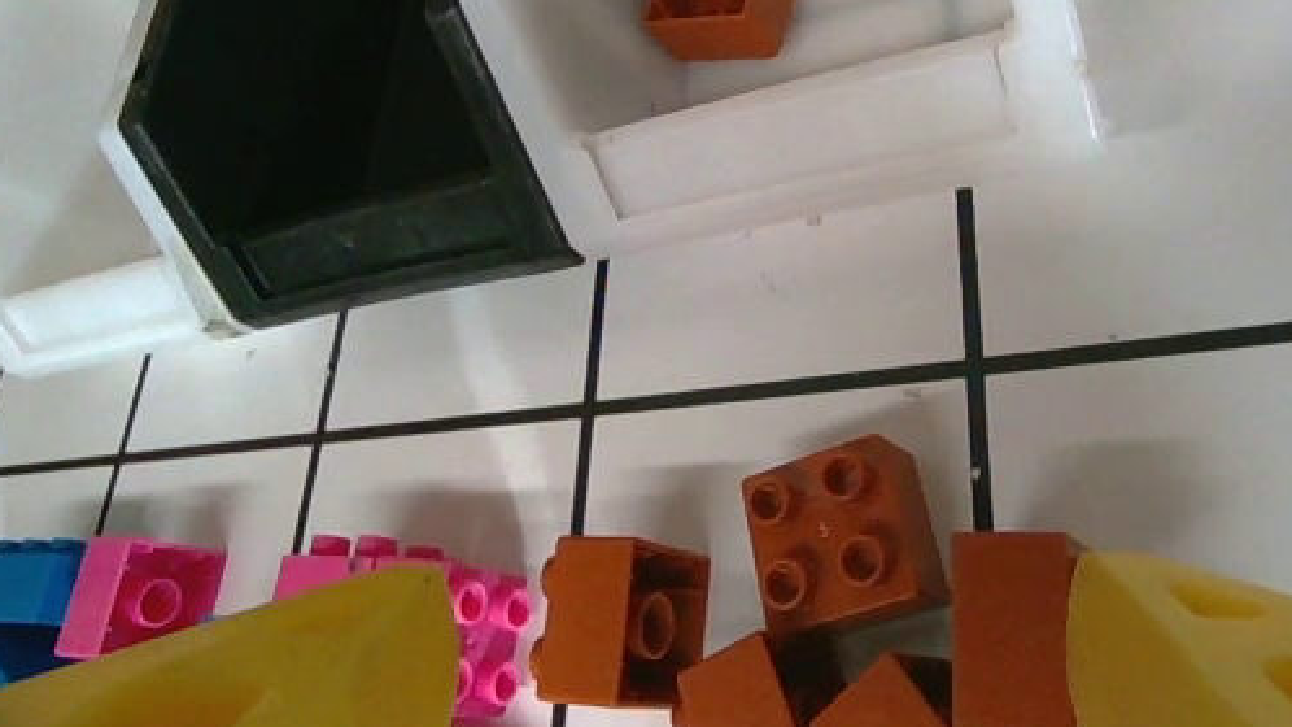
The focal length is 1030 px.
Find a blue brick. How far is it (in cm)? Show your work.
Position in the image: (22, 582)
Edges: (13, 624), (19, 541)
Size in the image = √((19 - 13)² + (624 - 541)²) = 83 px
True size ≈ 2.5 cm
Distance from the camera = focal length · true size / size in the image = 1030 · 2.5 / 83 = 31.0 cm
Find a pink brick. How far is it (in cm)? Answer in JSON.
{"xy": [143, 590], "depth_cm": 28.4}
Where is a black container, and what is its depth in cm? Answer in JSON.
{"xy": [333, 159], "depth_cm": 32.0}
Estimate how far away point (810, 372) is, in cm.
23.3
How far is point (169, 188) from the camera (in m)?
0.273
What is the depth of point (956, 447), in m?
0.210
